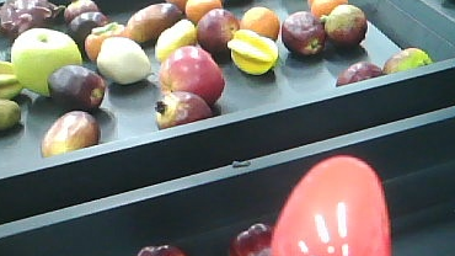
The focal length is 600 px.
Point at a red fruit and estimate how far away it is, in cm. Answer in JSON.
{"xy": [332, 234], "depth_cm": 12.8}
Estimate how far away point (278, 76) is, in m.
1.043
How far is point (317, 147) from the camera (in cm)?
73.3
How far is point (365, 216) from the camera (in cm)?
13.3
